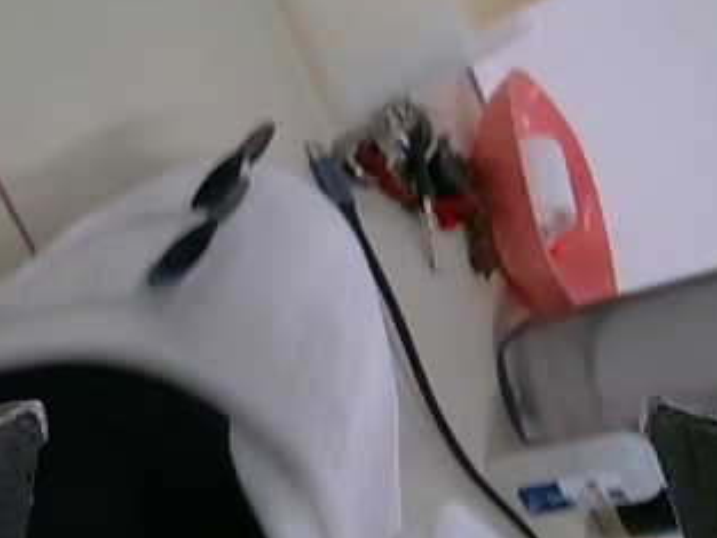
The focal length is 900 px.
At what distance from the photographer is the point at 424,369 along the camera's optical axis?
1.368ft

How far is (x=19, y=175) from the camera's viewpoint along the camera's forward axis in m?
0.22

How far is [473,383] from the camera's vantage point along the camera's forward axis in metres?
0.46

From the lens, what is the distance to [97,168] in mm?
246

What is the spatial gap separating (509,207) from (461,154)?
40mm

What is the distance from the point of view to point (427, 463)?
382mm

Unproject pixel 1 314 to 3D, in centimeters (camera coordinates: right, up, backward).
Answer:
(-5.4, -0.7, -13.0)

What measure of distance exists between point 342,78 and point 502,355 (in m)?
0.18

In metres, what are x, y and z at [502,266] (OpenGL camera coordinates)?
(0.080, 0.000, -0.526)

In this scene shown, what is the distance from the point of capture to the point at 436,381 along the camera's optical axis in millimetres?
425

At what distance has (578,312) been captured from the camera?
1.455 feet

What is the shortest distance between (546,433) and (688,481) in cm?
34.7

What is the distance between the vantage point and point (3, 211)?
207 millimetres

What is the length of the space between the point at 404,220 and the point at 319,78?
3.35 inches

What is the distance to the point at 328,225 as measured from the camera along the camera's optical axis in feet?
0.67

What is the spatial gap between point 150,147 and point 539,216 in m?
0.33

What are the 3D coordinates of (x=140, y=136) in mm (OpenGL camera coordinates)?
(-66, 40, -273)
